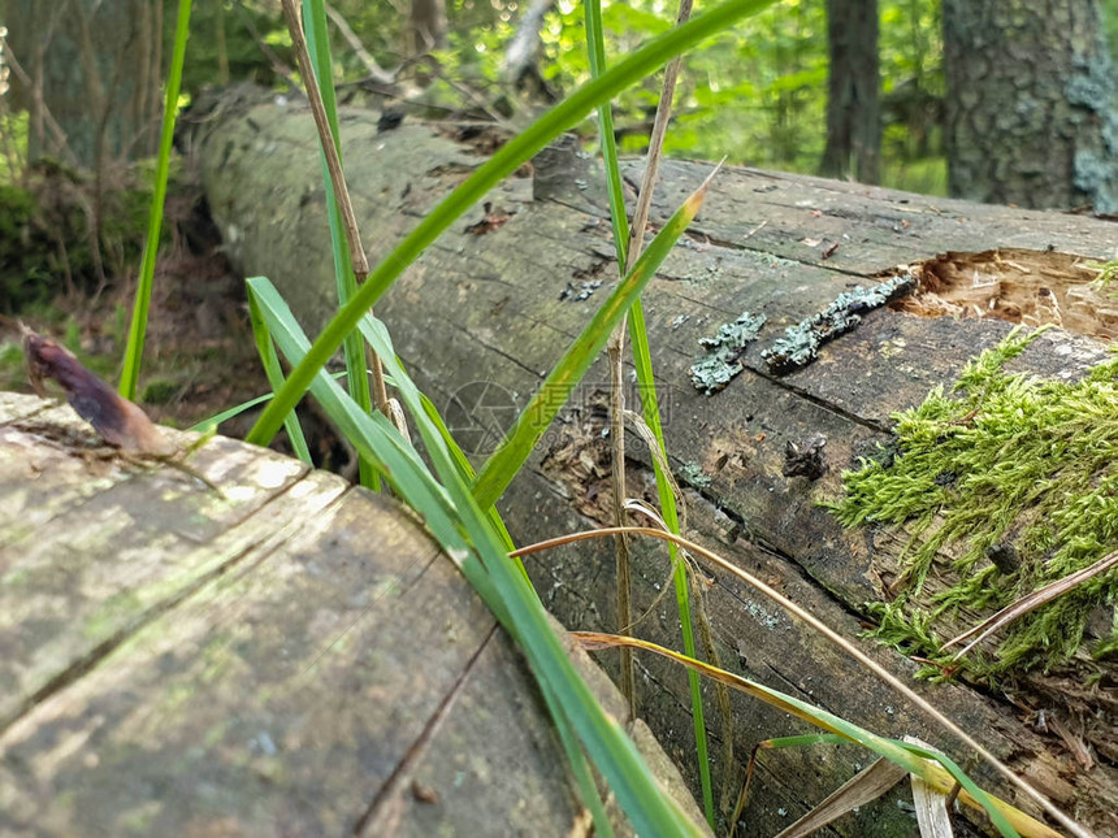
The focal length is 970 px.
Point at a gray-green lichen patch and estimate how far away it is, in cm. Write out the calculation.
Position in the image: (832, 322)
Opposite edges: (766, 363), (910, 273)
Size in pixels = √((910 − 766)² + (363 − 273)²) = 170 px
Real size ≈ 7.7 cm
Depth = focal length × real size ÷ size in pixels = 970 × 7.7 ÷ 170 = 43.9 cm
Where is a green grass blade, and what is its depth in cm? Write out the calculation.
Position in the image: (482, 565)
Opposite edges: (260, 277), (677, 834)
Size in pixels = √((677 − 260)² + (834 − 277)²) = 696 px
Real size ≈ 17.0 cm
Depth = focal length × real size ÷ size in pixels = 970 × 17.0 ÷ 696 = 23.7 cm
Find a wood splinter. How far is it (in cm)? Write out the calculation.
Position in the image: (100, 403)
Opposite edges: (20, 328), (217, 491)
Size in pixels = √((217 − 20)² + (491 − 328)²) = 256 px
Real size ≈ 6.7 cm
Depth = focal length × real size ÷ size in pixels = 970 × 6.7 ÷ 256 = 25.4 cm
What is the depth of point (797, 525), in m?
0.379
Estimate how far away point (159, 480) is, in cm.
25.2
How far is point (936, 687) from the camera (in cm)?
31.8
